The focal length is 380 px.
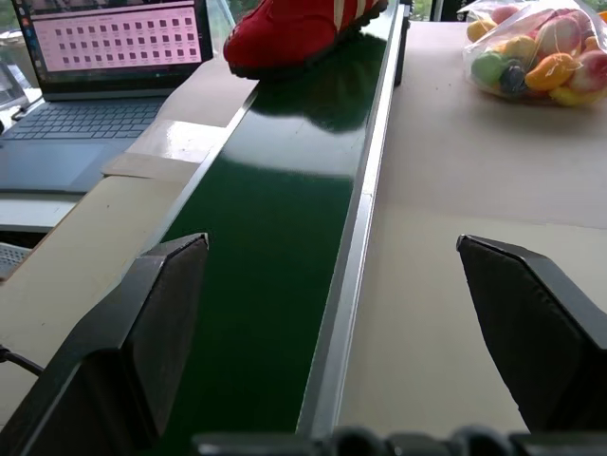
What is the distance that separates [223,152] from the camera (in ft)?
0.71

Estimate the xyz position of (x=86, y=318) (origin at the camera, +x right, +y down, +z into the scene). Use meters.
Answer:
(-0.037, 0.015, 0.063)

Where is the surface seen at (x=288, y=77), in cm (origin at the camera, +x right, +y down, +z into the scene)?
(-1.1, -11.6, 28.2)

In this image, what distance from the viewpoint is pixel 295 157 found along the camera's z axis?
205 mm

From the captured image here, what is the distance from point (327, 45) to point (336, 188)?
161 millimetres

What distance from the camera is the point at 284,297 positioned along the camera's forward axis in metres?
0.14

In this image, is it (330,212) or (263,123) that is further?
(263,123)

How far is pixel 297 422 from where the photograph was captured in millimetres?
108

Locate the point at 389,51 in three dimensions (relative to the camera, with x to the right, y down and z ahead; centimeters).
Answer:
(7.0, -14.5, 30.2)

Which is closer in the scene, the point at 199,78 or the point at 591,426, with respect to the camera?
the point at 591,426

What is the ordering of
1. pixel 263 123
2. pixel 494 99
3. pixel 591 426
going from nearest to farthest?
pixel 591 426, pixel 263 123, pixel 494 99

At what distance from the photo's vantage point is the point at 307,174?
0.19 m

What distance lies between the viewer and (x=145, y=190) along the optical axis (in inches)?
11.69

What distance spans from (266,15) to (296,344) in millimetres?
246

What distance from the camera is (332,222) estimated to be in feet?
0.54

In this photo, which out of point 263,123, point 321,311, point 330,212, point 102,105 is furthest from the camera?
point 102,105

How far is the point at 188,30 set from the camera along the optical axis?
570 millimetres

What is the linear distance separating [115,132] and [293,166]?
0.46m

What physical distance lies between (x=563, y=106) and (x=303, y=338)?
1.176 feet

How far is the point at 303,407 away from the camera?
0.11 m

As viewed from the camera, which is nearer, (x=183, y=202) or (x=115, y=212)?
(x=183, y=202)

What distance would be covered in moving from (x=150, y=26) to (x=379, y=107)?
50.7 centimetres

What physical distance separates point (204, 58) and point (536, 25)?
45.1 cm
